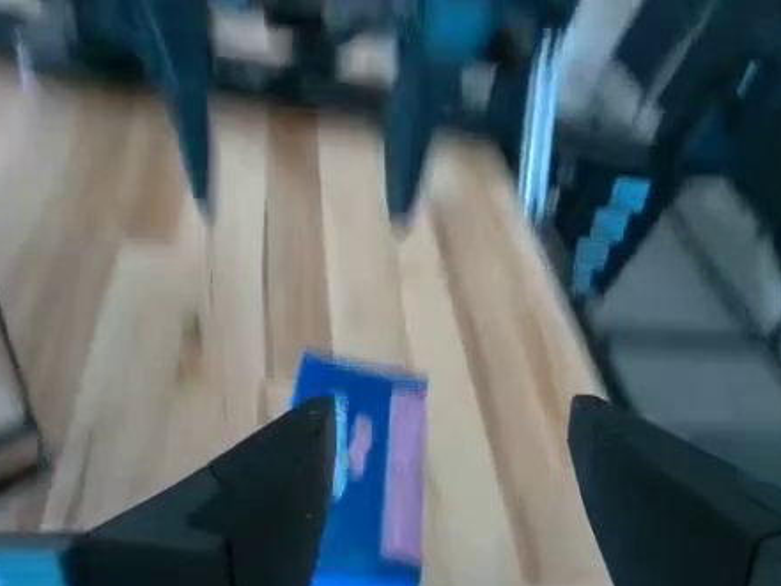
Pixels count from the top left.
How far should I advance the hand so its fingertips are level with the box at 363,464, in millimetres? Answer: 42 millimetres
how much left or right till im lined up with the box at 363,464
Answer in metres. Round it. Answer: 0.02 metres left
